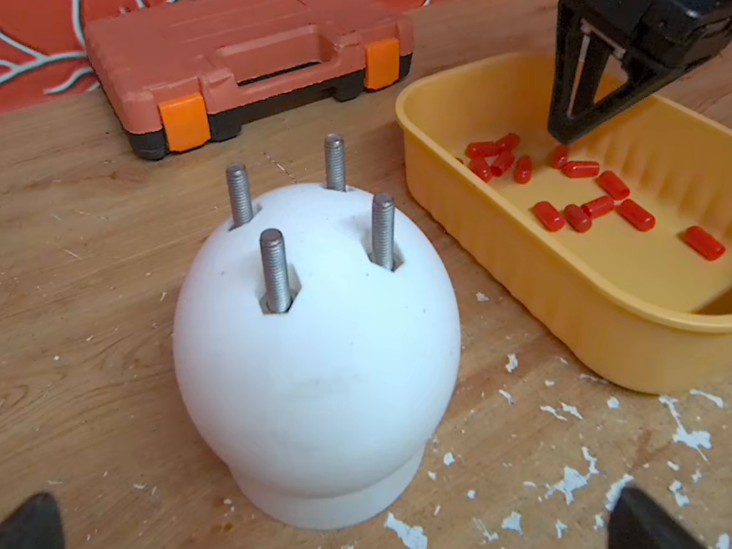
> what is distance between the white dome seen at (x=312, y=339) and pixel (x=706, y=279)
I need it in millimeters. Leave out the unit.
274
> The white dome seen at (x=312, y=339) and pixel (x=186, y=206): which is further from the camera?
pixel (x=186, y=206)
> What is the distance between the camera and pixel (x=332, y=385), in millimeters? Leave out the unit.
187
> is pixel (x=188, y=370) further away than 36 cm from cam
No
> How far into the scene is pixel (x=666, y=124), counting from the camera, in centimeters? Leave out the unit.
37.1
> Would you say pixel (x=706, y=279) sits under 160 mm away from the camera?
No
